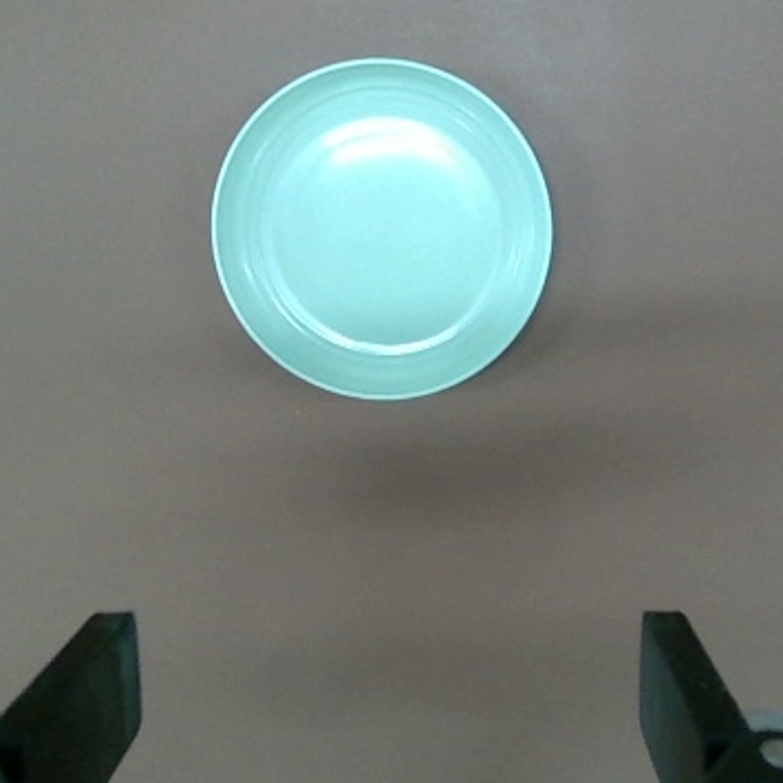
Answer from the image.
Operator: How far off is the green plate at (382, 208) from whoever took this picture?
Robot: 20.2 inches
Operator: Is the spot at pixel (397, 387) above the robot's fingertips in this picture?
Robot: yes
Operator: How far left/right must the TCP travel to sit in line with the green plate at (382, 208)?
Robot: 1.1 inches left
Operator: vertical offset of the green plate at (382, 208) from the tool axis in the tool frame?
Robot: 3.6 inches up
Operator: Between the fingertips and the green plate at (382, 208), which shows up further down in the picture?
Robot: the fingertips
